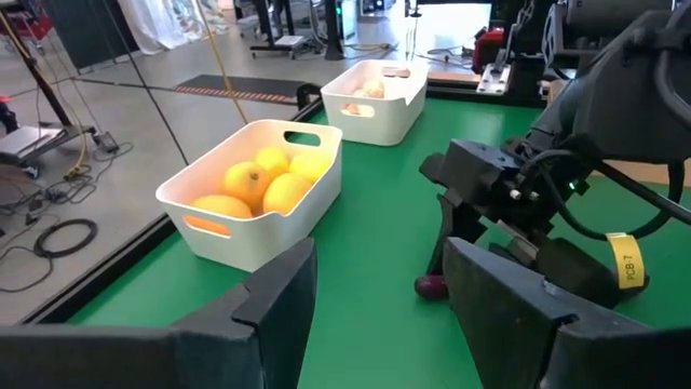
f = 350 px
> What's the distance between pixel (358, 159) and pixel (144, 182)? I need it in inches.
~83.5 inches
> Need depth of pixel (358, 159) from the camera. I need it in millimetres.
~541 millimetres
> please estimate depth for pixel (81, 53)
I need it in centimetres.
~391.9 centimetres
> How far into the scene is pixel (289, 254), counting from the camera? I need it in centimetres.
~9.3 centimetres
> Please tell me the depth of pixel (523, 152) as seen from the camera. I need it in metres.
~0.274 metres
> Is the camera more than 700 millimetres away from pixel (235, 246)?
no
